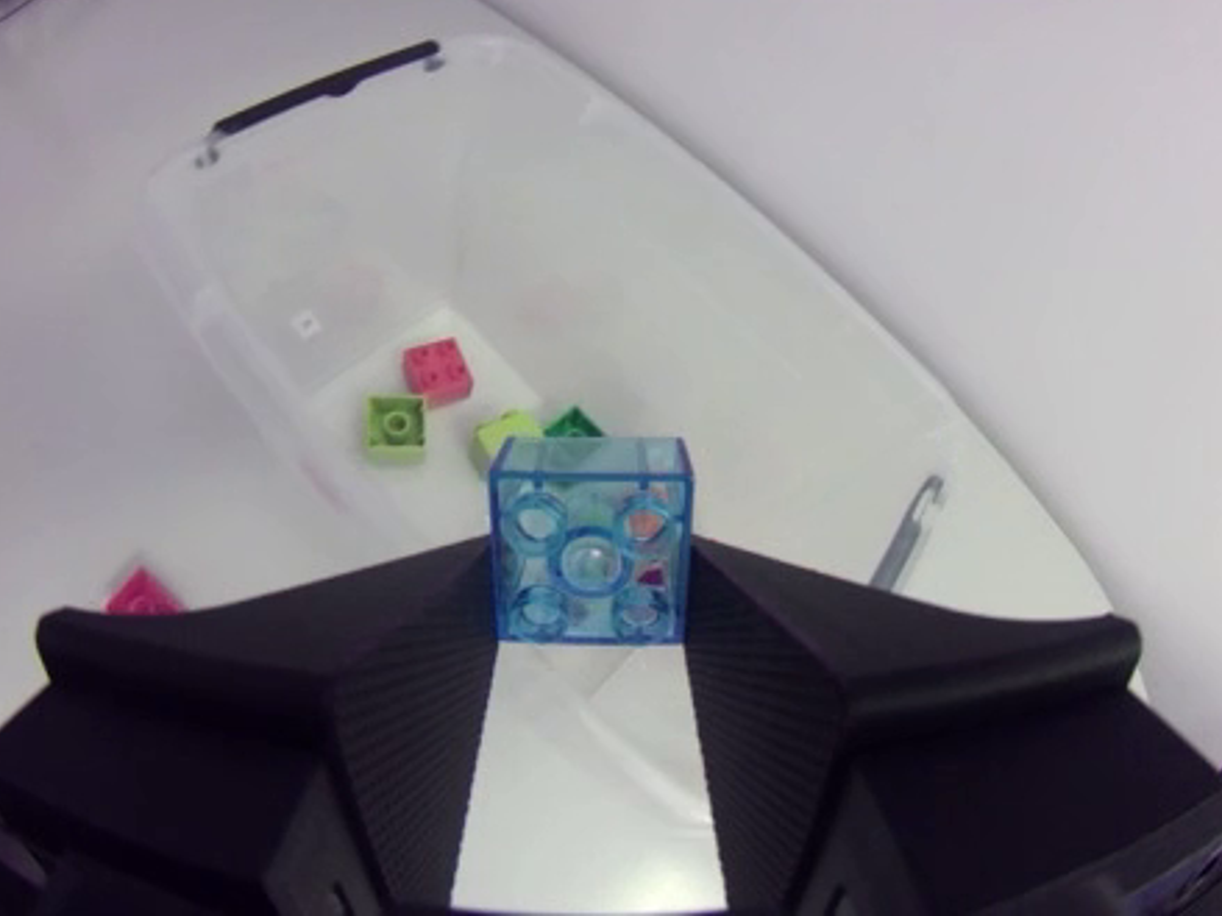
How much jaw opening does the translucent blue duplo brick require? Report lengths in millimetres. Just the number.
30
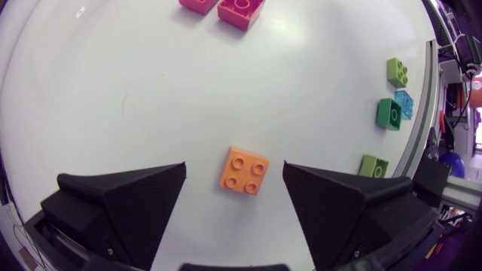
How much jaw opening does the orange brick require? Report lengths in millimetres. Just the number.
32
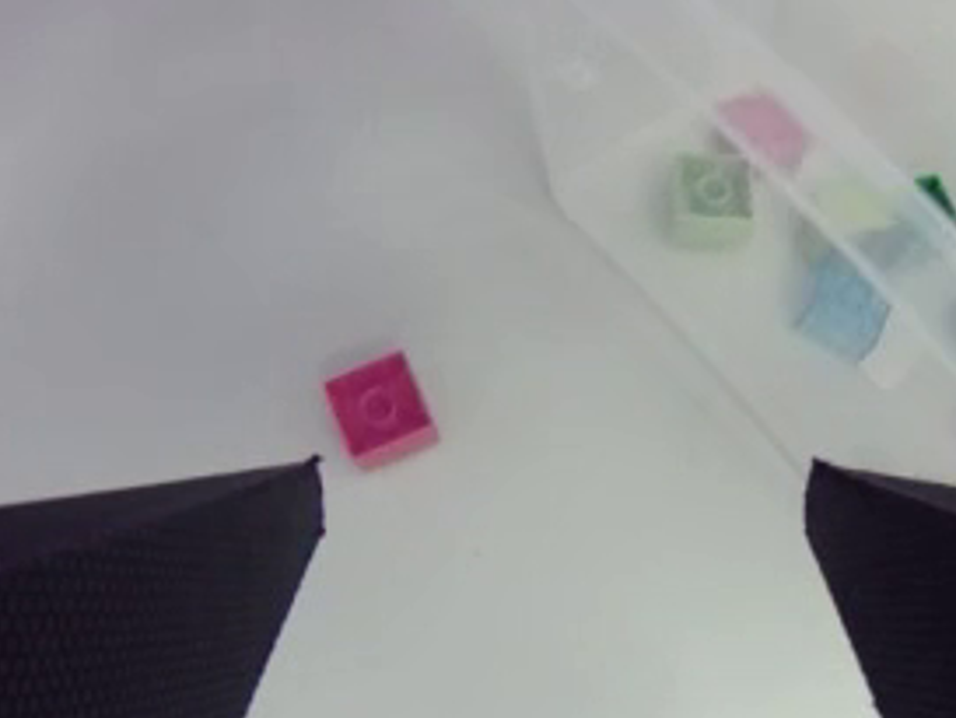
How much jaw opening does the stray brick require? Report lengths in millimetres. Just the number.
33
